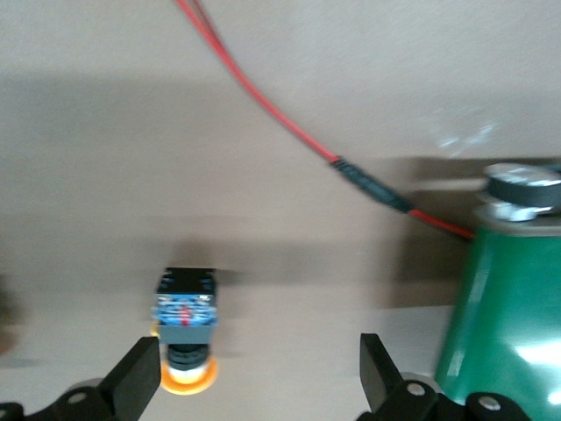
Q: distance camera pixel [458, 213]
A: roughly 8.9 inches
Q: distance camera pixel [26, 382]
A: roughly 9.8 inches
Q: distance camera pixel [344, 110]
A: roughly 7.6 inches
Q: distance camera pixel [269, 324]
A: roughly 9.9 inches
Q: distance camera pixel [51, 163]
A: roughly 7.4 inches
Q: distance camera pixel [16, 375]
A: roughly 9.7 inches
